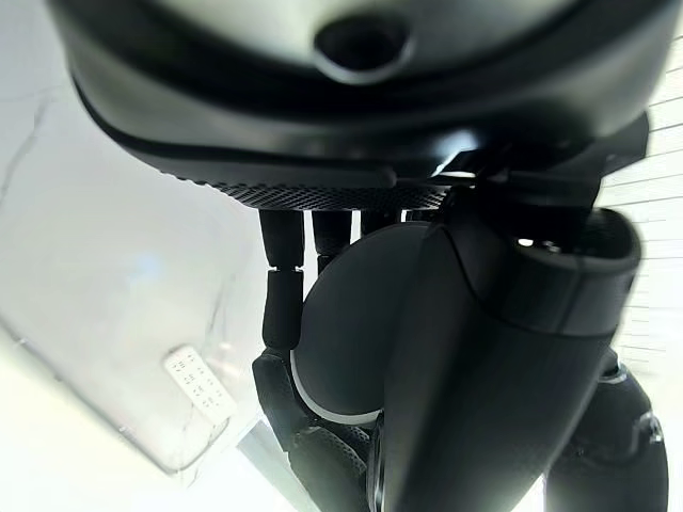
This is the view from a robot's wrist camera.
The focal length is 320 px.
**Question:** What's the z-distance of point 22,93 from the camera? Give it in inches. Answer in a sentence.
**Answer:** The camera sees point 22,93 at a depth of 19.4 in.

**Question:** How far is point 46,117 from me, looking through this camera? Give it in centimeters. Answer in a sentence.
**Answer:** Relative to the camera, point 46,117 sits at a depth of 51.4 cm.

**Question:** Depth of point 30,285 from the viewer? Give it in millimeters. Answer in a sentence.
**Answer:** Looking through the camera, point 30,285 is about 509 mm away.

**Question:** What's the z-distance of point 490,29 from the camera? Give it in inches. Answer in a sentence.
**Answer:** Looking through the camera, point 490,29 is about 1.7 in away.

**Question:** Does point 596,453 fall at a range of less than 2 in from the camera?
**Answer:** no

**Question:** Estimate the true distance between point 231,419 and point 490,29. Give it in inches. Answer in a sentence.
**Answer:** distance from point 231,419 to point 490,29 is roughly 34.0 in

